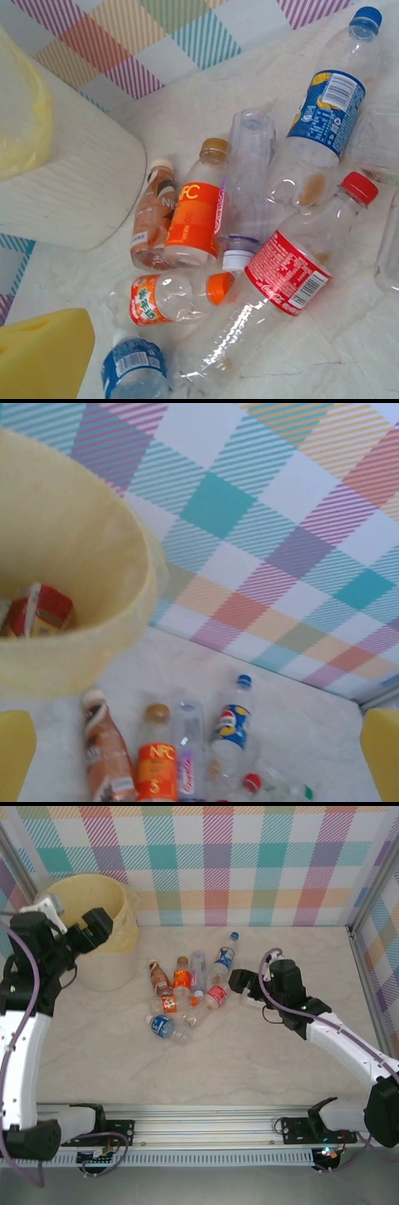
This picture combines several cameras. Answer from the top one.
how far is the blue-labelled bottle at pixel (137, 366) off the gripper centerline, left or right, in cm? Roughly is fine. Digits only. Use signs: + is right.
-11
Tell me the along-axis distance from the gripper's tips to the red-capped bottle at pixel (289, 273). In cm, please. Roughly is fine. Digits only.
14
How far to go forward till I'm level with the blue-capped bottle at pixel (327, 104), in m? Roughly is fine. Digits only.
0.25
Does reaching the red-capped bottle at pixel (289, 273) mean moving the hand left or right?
right
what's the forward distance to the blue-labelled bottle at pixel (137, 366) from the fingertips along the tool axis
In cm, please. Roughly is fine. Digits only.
14
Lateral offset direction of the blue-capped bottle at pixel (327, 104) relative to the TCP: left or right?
right
